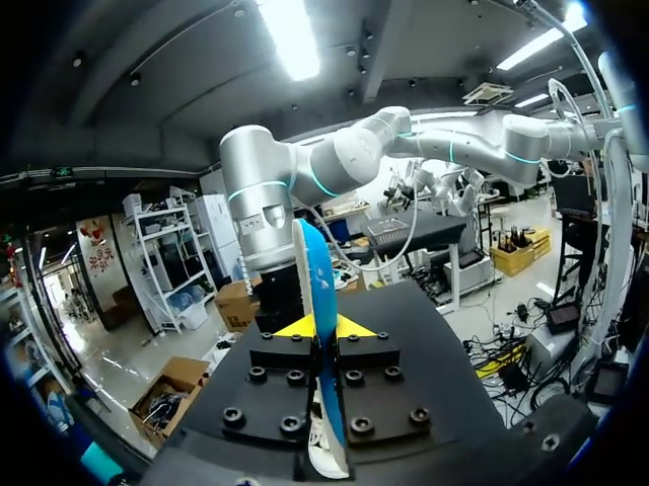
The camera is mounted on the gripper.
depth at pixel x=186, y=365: 1085 mm
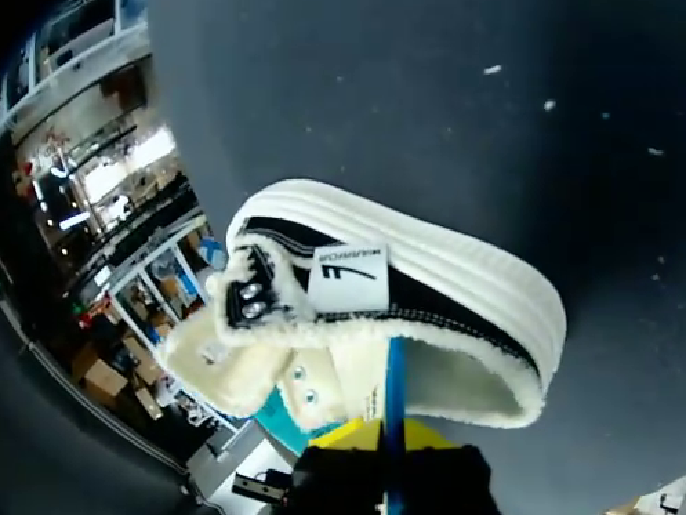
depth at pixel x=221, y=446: 3512 mm
